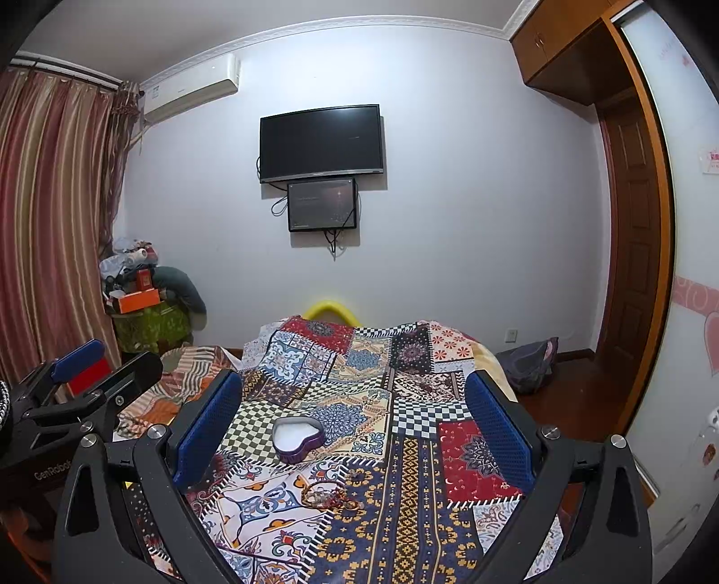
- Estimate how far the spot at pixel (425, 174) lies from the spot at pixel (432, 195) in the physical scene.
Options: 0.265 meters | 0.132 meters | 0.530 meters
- 0.132 meters
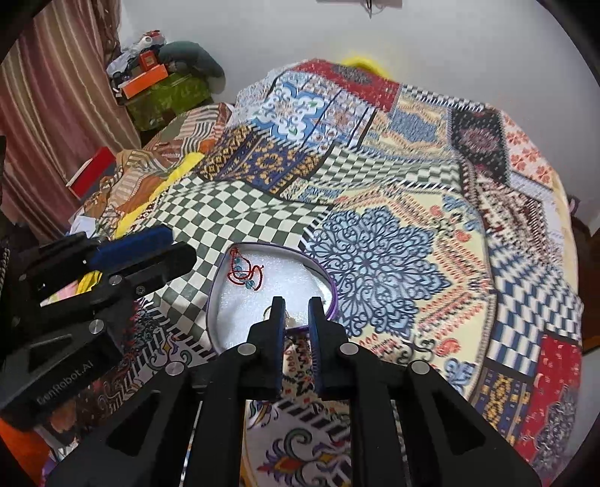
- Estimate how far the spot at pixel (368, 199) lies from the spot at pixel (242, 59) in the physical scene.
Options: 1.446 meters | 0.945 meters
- 1.446 meters
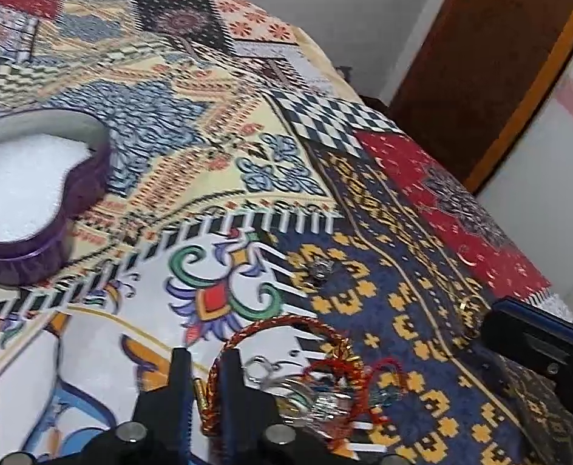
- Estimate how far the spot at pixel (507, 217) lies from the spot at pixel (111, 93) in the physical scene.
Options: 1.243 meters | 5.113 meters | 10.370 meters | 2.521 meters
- 1.243 meters
